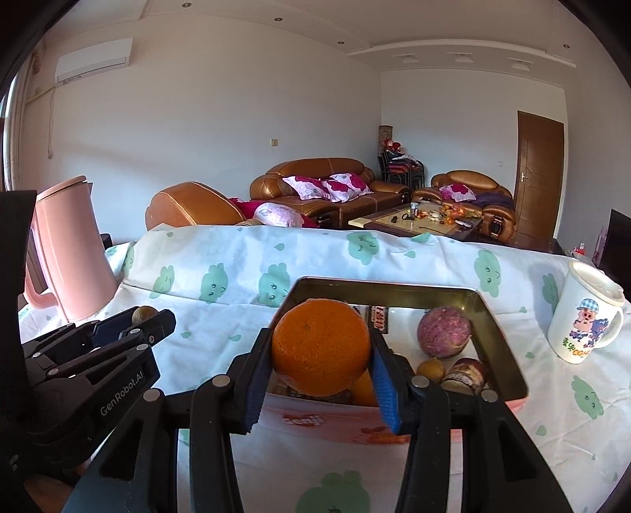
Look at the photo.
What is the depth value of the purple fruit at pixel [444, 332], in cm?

17.8 cm

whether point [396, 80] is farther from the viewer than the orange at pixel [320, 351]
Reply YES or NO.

YES

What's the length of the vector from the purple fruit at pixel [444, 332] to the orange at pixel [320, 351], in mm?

136 mm

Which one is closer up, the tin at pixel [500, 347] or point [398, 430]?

Point [398, 430]

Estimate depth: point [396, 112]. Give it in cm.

365.0 cm

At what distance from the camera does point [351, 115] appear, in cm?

331.9 cm

